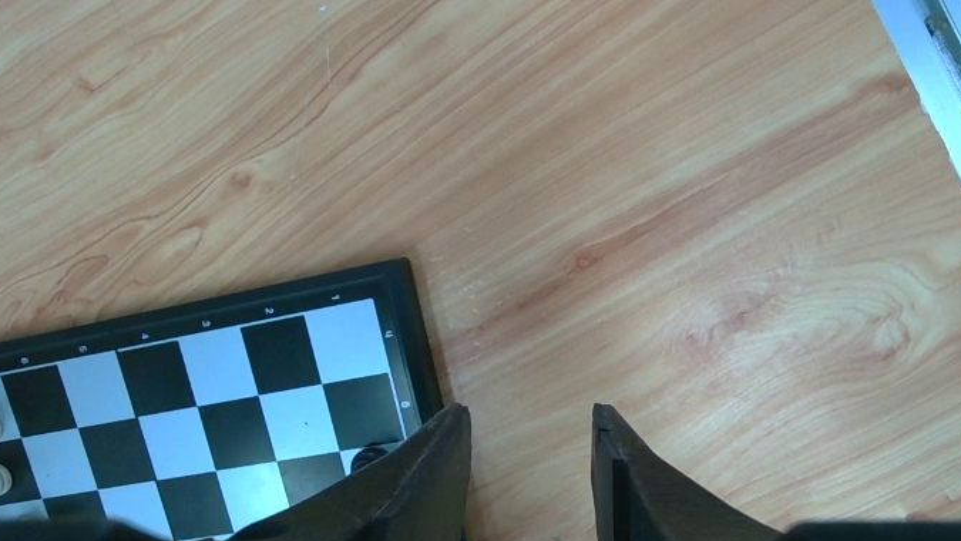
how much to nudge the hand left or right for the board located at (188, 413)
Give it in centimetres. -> My estimate is 16.3 centimeters left.
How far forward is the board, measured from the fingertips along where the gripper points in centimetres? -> Around 7.3 centimeters forward.
